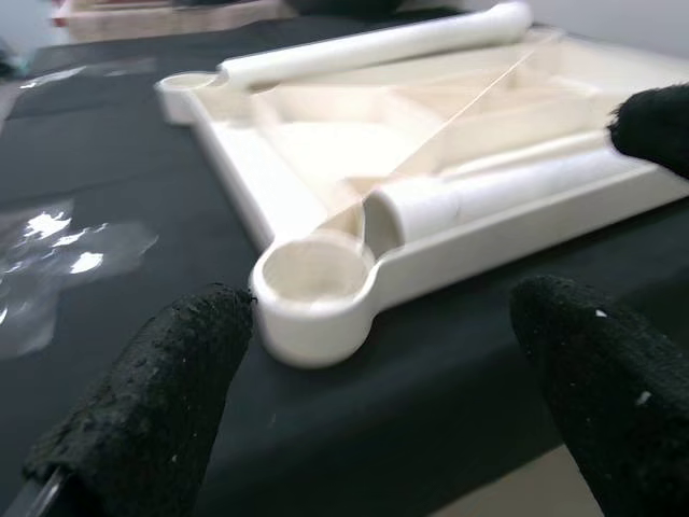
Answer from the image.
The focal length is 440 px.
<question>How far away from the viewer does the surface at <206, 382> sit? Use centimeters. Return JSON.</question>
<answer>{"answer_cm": 7.6}</answer>
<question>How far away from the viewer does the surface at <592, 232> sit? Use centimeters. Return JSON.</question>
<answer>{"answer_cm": 28.0}</answer>
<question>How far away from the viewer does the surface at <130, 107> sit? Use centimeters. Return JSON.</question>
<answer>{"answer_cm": 51.1}</answer>
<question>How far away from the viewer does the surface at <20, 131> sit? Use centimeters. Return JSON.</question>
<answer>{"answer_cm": 46.3}</answer>
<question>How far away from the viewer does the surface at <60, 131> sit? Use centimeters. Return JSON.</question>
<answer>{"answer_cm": 46.0}</answer>
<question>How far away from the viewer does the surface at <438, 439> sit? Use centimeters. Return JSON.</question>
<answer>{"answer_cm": 21.6}</answer>
